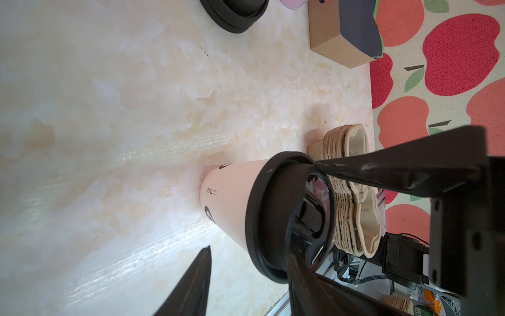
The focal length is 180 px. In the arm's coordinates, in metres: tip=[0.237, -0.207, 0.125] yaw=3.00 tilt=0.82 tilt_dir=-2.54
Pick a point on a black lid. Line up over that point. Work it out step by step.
Black lid: at (258, 216)
Going straight down, the gripper lands at: (176, 211)
Error right in the image ≈ 0.014 m
Error up in the image ≈ 0.016 m, ignoring height (the point only appears below the landing spot because of the viewpoint)
Image right, in the arm's axes = (cos(yaw), sin(yaw)) = (cos(3.00), sin(3.00)) = (-0.990, 0.141)
Image up, in the arm's axes = (-sin(yaw), cos(yaw)) = (-0.141, -0.990)
Move = error right × image right + error up × image up = 0.014 × (-0.990, 0.141) + 0.016 × (-0.141, -0.990) = (-0.016, -0.014) m
New position = tip + move = (0.237, -0.207) + (-0.016, -0.014) = (0.221, -0.221) m
Distance to move = √((-0.016)² + (-0.014)²) = 0.021 m
Lined up to begin with (within 0.02 m)? 0.021 ≥ 0.02, so no
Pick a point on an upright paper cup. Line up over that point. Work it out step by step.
Upright paper cup: at (229, 196)
Going straight down, the gripper lands at: (176, 211)
Error right in the image ≈ 0.018 m
Error up in the image ≈ 0.022 m
Image right, in the arm's axes = (cos(yaw), sin(yaw)) = (cos(3.00), sin(3.00)) = (-0.990, 0.141)
Image up, in the arm's axes = (-sin(yaw), cos(yaw)) = (-0.141, -0.990)
Move = error right × image right + error up × image up = 0.018 × (-0.990, 0.141) + 0.022 × (-0.141, -0.990) = (-0.021, -0.019) m
New position = tip + move = (0.237, -0.207) + (-0.021, -0.019) = (0.216, -0.226) m
Distance to move = √((-0.021)² + (-0.019)²) = 0.028 m
Lined up to begin with (within 0.02 m)? 0.028 ≥ 0.02, so no
